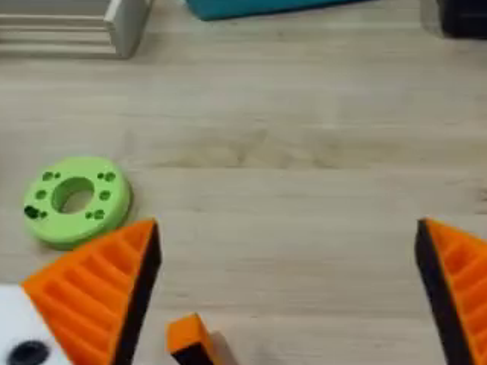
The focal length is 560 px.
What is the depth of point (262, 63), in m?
0.58
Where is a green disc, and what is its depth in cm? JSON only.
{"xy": [66, 224], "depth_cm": 46.4}
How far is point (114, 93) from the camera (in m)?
0.57
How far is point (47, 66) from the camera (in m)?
0.60
